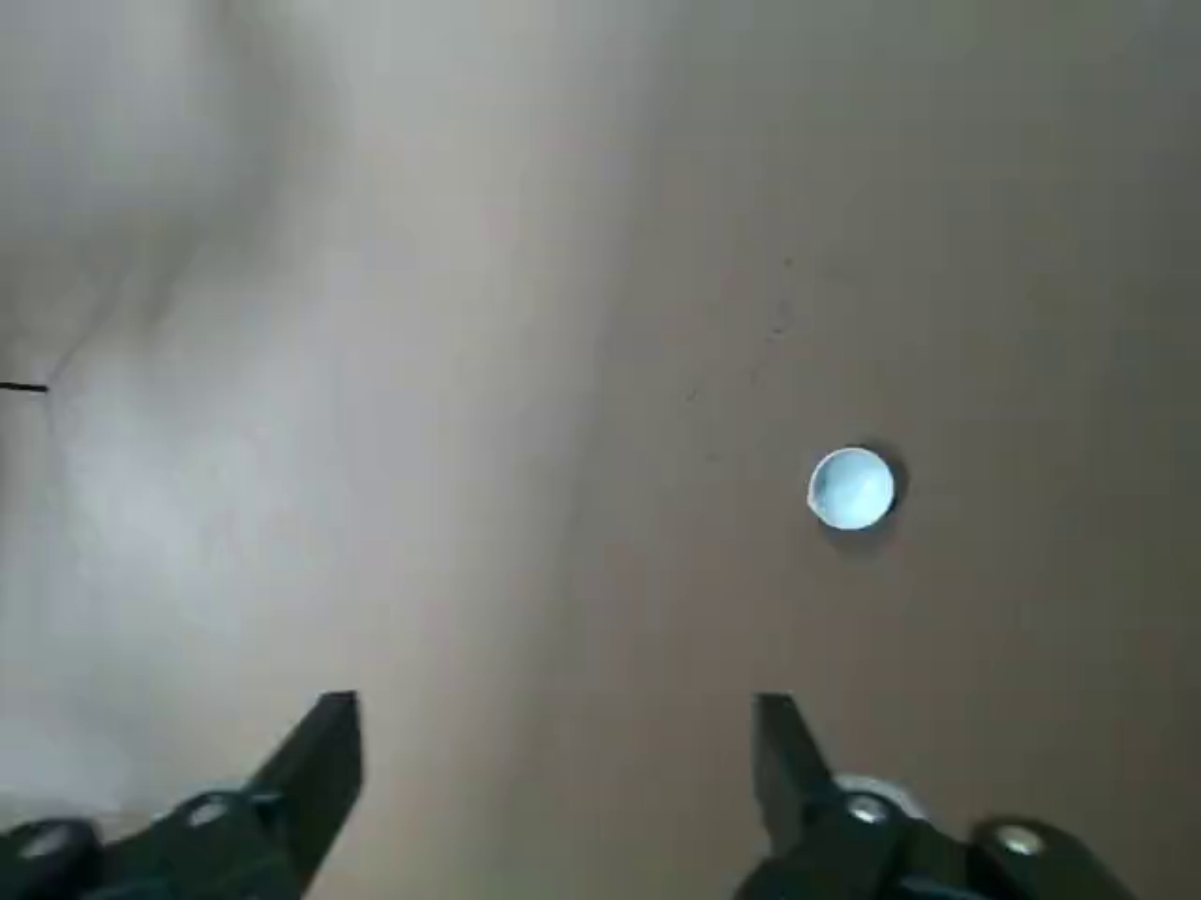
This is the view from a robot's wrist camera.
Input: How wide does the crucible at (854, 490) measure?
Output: about 6.6 cm
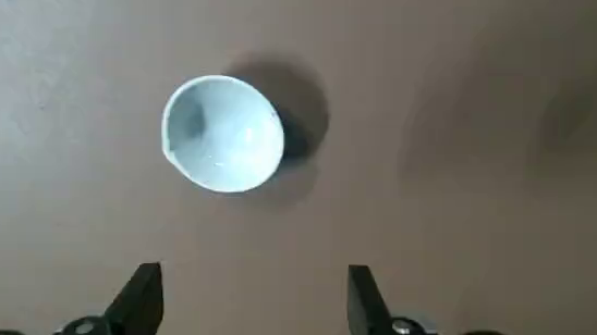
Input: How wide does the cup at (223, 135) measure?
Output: about 6.6 cm
